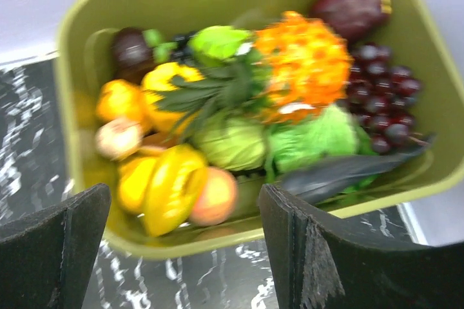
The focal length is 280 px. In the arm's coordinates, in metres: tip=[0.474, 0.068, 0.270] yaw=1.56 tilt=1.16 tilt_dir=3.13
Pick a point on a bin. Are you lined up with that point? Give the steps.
Bin: at (95, 17)
Where the gripper would land if lowered vertically: (188, 212)
Error right in the image ≈ -0.100 m
Error up in the image ≈ 0.203 m
Image right, in the arm's axes = (cos(yaw), sin(yaw)) = (cos(1.56), sin(1.56)) = (0.011, 1.000)
Image up, in the arm's axes = (-sin(yaw), cos(yaw)) = (-1.000, 0.011)
Move = error right · image right + error up · image up = -0.100 · (0.011, 1.000) + 0.203 · (-1.000, 0.011) = (-0.204, -0.098) m
New position = tip + move = (0.474, 0.068) + (-0.204, -0.098) = (0.270, -0.030) m
Length of the move = √((-0.204)² + (-0.098)²) = 0.226 m
Lined up (within 0.02 m)? 0.226 ≥ 0.02, so no
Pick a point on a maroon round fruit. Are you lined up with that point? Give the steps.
Maroon round fruit: at (376, 105)
Where the gripper would land if lowered vertically: (188, 212)
Error right in the image ≈ 0.207 m
Error up in the image ≈ 0.112 m
Image right, in the arm's axes = (cos(yaw), sin(yaw)) = (cos(1.56), sin(1.56)) = (0.011, 1.000)
Image up, in the arm's axes = (-sin(yaw), cos(yaw)) = (-1.000, 0.011)
Move = error right · image right + error up · image up = 0.207 · (0.011, 1.000) + 0.112 · (-1.000, 0.011) = (-0.110, 0.208) m
New position = tip + move = (0.474, 0.068) + (-0.110, 0.208) = (0.364, 0.276) m
Length of the move = √((-0.110)² + 0.208²) = 0.235 m
Lined up (within 0.02 m)? 0.235 ≥ 0.02, so no
